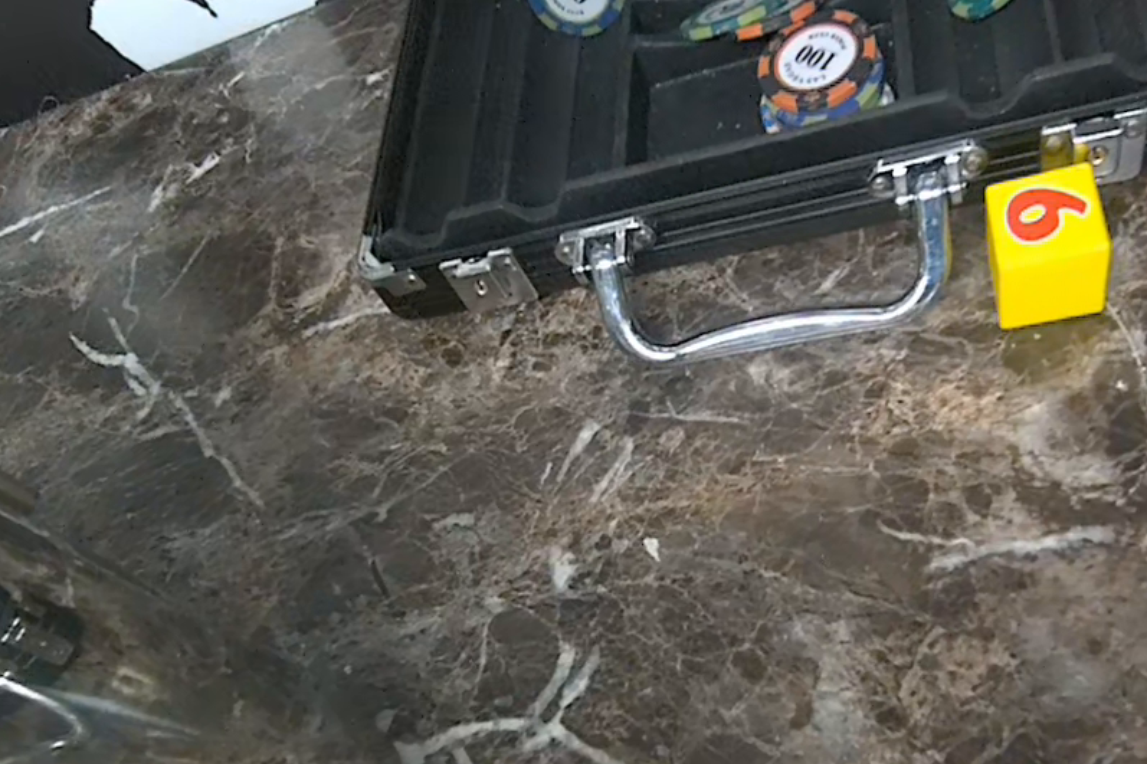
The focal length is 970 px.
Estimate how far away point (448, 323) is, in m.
0.35
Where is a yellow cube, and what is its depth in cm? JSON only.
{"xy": [1045, 217], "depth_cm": 25.5}
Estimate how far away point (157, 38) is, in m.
0.54
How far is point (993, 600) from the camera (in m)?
0.25
